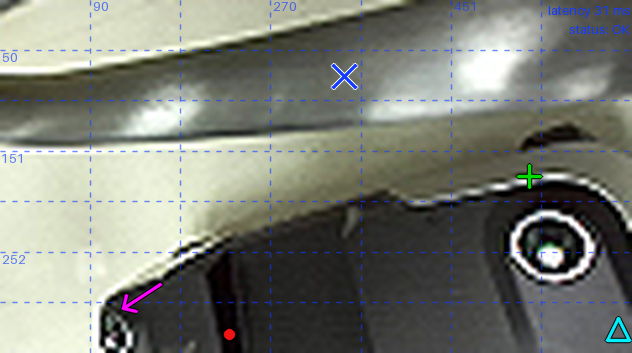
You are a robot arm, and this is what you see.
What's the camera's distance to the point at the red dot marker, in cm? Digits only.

57.8

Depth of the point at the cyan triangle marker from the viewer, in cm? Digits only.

38.5

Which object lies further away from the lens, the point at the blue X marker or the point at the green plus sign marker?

point at the green plus sign marker

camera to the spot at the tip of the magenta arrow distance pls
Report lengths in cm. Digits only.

64.6

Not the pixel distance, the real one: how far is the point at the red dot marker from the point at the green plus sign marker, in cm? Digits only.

37.9

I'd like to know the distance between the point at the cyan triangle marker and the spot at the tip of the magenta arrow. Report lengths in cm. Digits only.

56.4

